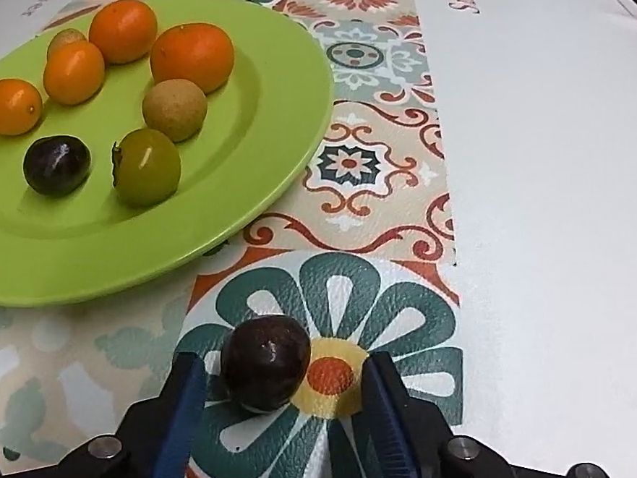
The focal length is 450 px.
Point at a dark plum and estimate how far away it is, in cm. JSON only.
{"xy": [267, 361], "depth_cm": 11.7}
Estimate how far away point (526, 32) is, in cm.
26.8
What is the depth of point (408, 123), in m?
0.20
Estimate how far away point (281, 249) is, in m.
0.16
